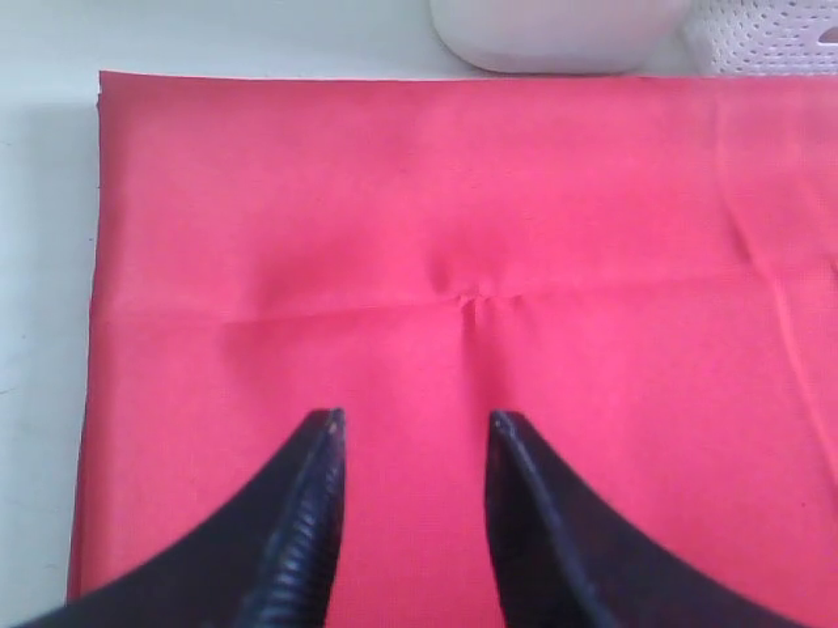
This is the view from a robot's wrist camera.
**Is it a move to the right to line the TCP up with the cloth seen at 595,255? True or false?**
True.

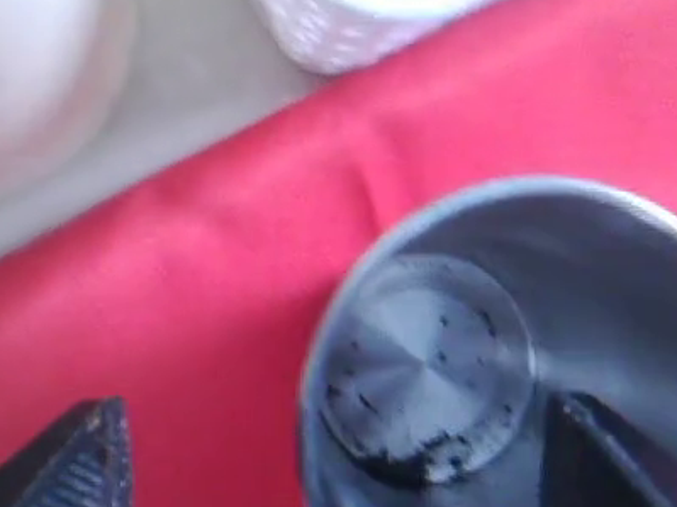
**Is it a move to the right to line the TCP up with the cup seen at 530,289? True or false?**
True.

